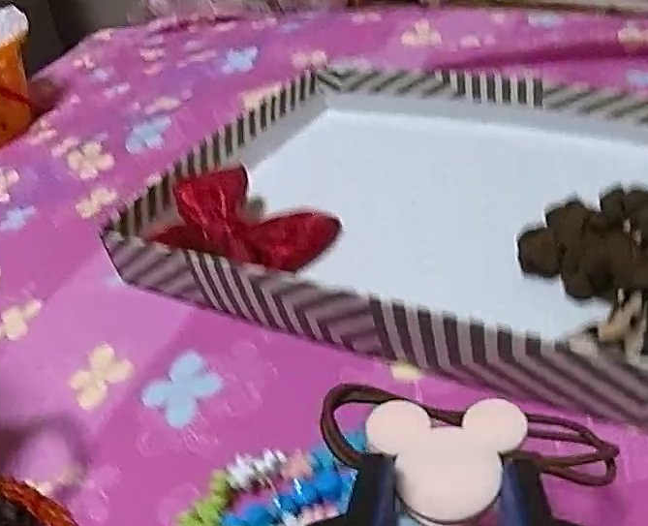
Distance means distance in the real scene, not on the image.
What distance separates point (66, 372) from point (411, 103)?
0.291 m

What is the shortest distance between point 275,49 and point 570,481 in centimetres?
60.4

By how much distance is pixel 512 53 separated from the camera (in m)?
0.474

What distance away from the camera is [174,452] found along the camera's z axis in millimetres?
229

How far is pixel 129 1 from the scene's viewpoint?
1.590m

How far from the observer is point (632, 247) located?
0.700 feet

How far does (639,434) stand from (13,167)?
634 millimetres

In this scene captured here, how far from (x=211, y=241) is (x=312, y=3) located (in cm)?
71.7

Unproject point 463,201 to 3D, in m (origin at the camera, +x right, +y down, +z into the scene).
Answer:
(0.077, -0.035, 0.323)

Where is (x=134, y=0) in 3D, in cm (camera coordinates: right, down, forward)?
(-58.7, -77.3, 157.6)

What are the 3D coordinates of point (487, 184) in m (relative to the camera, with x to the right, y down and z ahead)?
(0.093, -0.046, 0.332)

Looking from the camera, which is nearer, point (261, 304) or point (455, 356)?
point (455, 356)

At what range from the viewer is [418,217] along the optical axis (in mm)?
319

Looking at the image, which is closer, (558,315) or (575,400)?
(575,400)

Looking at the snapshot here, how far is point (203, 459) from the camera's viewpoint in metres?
0.223

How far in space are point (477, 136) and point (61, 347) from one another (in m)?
0.290

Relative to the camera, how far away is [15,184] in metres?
0.513

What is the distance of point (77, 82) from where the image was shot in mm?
764

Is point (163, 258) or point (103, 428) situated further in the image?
point (163, 258)

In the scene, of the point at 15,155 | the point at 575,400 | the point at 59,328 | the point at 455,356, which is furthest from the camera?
the point at 15,155

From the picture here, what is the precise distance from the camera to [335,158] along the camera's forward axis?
1.303 ft

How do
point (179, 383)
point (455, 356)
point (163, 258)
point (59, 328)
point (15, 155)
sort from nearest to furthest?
1. point (455, 356)
2. point (179, 383)
3. point (163, 258)
4. point (59, 328)
5. point (15, 155)

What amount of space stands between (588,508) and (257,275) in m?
0.158
